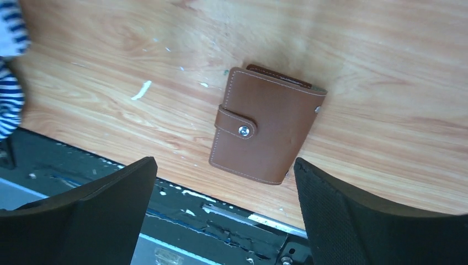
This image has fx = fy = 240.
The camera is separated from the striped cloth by 0.22 metres.
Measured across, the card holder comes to 0.08 metres.
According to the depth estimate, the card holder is 0.20 metres from the camera.
